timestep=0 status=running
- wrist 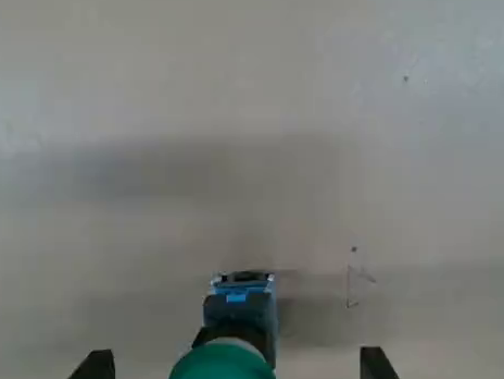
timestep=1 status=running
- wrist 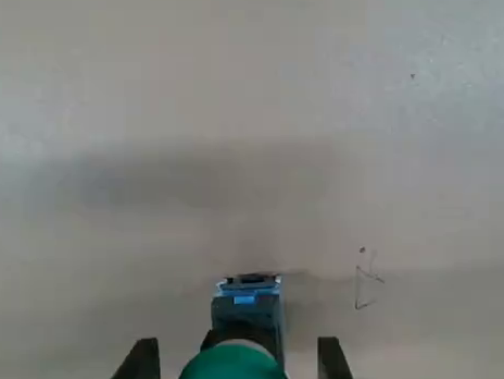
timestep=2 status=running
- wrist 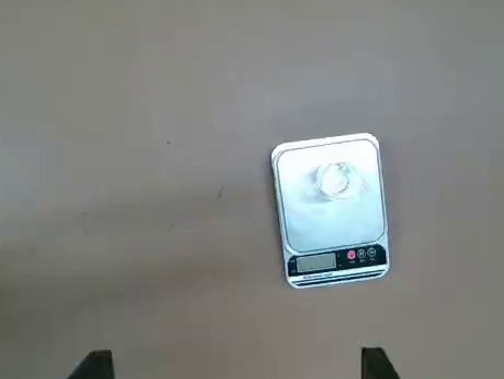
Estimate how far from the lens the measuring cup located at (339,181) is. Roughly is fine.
56 cm
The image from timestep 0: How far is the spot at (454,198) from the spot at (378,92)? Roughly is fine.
6 cm
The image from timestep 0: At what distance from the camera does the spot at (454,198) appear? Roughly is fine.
19 cm
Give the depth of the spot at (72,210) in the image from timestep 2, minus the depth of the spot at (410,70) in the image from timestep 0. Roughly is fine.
41 cm
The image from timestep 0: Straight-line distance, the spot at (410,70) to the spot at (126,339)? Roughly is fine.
19 cm
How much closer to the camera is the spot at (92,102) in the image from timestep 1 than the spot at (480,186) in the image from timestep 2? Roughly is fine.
39 cm
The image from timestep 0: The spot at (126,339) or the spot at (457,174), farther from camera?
the spot at (126,339)
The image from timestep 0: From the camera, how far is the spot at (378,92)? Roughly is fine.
19 cm
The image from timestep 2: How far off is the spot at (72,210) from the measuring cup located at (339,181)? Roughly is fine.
37 cm
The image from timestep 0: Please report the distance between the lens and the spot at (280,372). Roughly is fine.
21 cm
